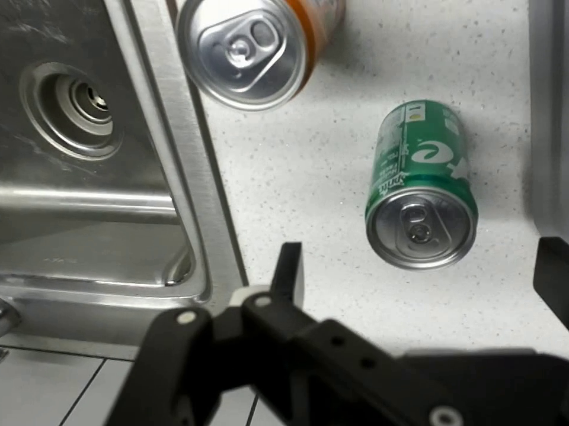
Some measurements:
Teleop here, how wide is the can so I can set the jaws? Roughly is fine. 2 in
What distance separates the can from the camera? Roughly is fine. 8 in
